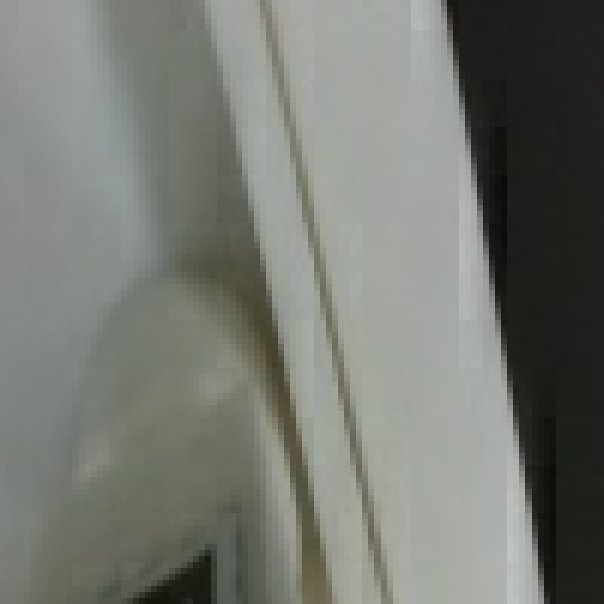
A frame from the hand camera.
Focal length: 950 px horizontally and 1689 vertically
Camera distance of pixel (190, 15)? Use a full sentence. In this image, the depth of pixel (190, 15) is roughly 14.7 centimeters.
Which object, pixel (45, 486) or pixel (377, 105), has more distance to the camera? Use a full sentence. Of pixel (45, 486) and pixel (377, 105), the more distant from the viewpoint is pixel (45, 486).
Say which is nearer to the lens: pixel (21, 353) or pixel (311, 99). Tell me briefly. Depth-wise, of pixel (21, 353) and pixel (311, 99), the nearer is pixel (311, 99).
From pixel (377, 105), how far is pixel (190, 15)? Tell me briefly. The 3D distance between pixel (377, 105) and pixel (190, 15) comes to 3.5 centimeters.
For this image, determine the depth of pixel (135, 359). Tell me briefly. Pixel (135, 359) appears at a camera distance of 13.8 centimeters.
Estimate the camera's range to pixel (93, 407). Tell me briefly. Pixel (93, 407) appears at a camera distance of 14.1 centimeters.
